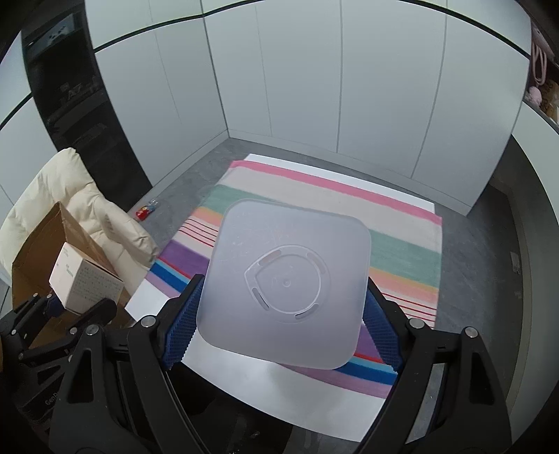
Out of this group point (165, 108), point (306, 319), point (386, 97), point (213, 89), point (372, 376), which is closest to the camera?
point (306, 319)

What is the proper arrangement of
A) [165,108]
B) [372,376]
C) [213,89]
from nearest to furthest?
[372,376] < [165,108] < [213,89]

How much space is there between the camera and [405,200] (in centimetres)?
46.4

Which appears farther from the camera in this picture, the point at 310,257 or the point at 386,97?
the point at 386,97

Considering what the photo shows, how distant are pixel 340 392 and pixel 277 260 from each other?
0.291 meters

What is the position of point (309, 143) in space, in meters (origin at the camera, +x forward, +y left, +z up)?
(1.284, -0.183, 0.484)

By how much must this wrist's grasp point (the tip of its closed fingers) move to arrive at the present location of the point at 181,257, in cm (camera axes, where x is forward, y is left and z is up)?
(28.6, 20.9, -4.2)

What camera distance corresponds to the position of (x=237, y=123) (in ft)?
4.860

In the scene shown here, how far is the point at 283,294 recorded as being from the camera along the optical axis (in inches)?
3.94

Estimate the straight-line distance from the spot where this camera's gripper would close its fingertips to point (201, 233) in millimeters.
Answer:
367

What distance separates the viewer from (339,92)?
93.3cm

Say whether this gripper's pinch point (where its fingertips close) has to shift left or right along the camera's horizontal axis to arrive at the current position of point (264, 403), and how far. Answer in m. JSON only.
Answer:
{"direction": "left", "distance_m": 0.025}

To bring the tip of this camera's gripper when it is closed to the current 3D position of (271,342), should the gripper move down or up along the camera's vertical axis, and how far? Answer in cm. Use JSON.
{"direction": "down", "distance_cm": 2.4}

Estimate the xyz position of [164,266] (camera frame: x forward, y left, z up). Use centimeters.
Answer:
(40.3, 24.6, -9.8)

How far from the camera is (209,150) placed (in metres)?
1.520

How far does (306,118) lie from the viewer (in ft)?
3.805

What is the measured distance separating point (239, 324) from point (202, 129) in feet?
5.076

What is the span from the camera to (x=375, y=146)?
1047 millimetres

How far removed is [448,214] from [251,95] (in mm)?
1426

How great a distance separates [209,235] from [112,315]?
331 mm

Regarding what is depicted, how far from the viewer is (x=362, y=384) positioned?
0.790ft

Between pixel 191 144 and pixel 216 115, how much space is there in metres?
0.295

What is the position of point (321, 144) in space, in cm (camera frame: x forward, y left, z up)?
(124.2, -25.3, 46.2)

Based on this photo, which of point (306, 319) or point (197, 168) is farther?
point (197, 168)

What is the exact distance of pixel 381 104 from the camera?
0.855m

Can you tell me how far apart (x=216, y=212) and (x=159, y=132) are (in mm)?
982

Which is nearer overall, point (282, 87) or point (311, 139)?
point (282, 87)
